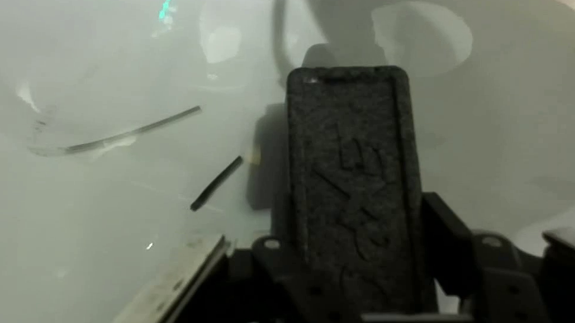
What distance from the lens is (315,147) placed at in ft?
0.527

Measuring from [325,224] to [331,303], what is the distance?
0.199ft

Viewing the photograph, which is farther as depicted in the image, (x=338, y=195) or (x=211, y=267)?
(x=338, y=195)

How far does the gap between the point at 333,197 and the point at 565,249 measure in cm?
7.0

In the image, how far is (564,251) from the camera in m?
0.117

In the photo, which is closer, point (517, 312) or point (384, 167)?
point (517, 312)

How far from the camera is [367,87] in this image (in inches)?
6.72

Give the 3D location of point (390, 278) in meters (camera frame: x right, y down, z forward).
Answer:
(0.035, 0.040, 0.146)

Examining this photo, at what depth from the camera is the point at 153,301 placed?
96 mm

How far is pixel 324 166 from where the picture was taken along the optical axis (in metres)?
0.158

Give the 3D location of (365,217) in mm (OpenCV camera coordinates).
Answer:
(27, 20, 153)

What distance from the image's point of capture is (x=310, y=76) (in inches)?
6.71

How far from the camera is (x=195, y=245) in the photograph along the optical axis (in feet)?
0.382

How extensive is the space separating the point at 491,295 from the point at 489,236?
37mm

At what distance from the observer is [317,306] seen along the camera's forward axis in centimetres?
9.0

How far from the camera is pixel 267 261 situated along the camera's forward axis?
0.114 m

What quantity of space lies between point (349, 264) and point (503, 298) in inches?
2.33

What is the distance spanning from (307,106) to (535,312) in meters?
0.102

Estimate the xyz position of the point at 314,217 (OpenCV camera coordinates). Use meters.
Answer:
(0.009, 0.020, 0.152)

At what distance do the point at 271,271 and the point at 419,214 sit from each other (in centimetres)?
7.0
